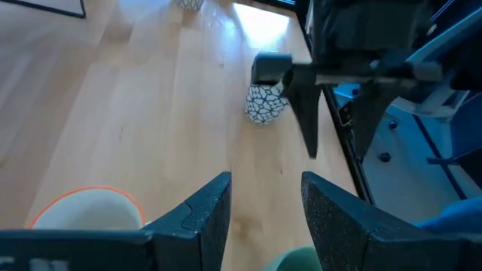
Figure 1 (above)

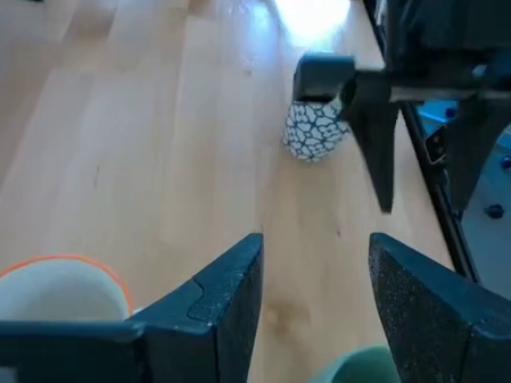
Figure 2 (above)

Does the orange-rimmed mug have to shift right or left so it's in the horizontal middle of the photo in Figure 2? Right.
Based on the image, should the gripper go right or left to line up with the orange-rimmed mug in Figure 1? Left.
